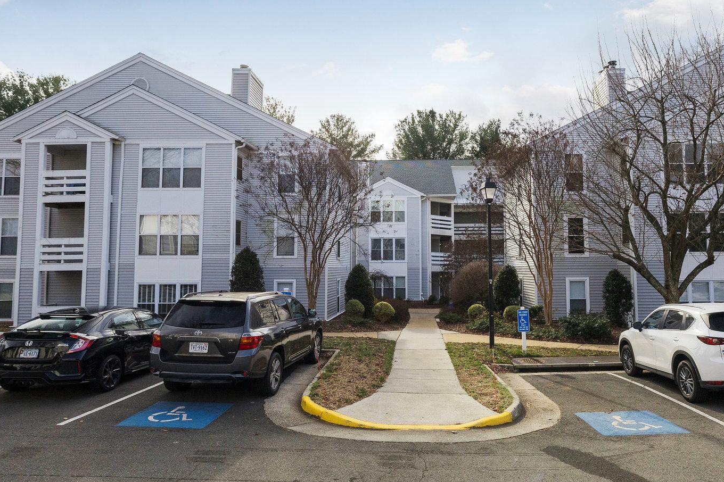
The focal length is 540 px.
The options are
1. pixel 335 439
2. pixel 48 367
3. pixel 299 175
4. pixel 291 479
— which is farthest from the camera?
pixel 299 175

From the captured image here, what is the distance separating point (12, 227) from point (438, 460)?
24.3 meters

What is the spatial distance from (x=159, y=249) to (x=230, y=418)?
49.5 feet

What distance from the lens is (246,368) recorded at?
348 inches

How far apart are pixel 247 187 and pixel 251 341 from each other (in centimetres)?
1393

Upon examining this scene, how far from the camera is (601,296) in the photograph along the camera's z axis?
2043cm

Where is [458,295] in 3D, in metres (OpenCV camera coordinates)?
(4.83, 2.70, 26.35)

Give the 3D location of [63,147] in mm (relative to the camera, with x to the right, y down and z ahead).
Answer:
(-12144, -3883, 23410)

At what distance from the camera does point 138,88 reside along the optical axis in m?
22.6

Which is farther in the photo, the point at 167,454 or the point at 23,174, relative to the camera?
the point at 23,174

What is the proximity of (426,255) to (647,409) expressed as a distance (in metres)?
26.3

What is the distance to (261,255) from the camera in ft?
74.1

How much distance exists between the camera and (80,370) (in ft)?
31.2

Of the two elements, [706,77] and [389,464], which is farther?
[706,77]

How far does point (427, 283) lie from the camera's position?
34.6 metres

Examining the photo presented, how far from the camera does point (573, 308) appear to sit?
2062 centimetres

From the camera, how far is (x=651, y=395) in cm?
925

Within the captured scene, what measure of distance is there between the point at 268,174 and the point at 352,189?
3.62 metres

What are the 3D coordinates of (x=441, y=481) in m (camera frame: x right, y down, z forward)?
(0.84, 2.48, 5.52)

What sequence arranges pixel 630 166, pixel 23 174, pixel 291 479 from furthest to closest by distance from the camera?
pixel 23 174 > pixel 630 166 > pixel 291 479

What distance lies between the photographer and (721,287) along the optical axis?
19.9 meters

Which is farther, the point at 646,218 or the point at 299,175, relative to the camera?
the point at 299,175

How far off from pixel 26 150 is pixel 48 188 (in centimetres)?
187
